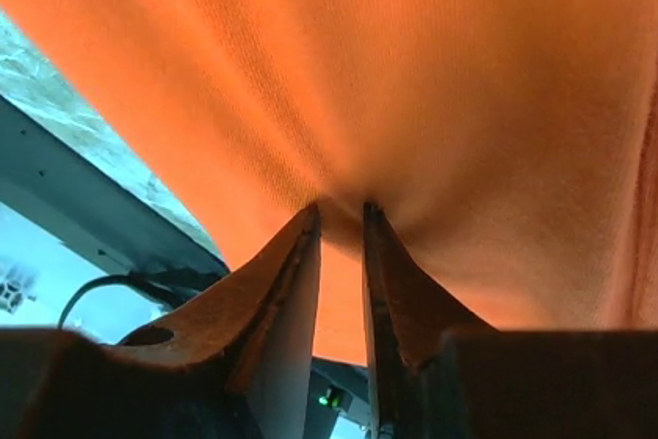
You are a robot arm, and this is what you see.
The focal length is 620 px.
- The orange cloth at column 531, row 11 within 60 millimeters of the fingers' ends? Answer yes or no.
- No
